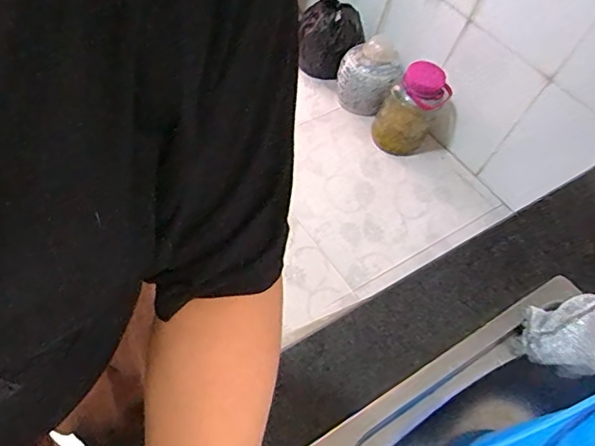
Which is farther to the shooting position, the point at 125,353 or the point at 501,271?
the point at 501,271

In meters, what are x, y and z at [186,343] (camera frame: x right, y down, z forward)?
(-0.067, 0.072, 0.293)

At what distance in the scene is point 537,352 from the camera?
60.9 cm

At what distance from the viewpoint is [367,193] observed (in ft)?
5.841

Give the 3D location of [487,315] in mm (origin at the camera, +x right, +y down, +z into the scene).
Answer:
(217, 108, 627)

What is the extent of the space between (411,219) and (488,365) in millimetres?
1131

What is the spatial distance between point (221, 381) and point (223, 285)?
5.6cm

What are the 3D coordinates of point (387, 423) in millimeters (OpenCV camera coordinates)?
(88, 204, 532)

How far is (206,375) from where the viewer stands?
287 millimetres

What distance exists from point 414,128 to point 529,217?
3.275 feet

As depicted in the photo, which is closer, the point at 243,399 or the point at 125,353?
the point at 243,399

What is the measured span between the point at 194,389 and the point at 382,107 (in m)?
1.610

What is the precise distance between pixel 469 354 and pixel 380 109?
1.313m

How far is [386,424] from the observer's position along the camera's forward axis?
532 millimetres

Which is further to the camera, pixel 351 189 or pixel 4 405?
pixel 351 189

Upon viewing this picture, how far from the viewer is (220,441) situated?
280 millimetres

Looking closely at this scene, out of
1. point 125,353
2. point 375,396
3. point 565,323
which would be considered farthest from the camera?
point 565,323

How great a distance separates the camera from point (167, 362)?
29.4cm

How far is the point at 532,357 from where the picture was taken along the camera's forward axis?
2.003ft

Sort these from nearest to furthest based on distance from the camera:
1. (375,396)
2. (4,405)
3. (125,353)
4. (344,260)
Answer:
(4,405), (125,353), (375,396), (344,260)

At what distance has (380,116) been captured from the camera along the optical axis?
1791 mm

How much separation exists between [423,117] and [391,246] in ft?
1.411

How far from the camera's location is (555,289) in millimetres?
660
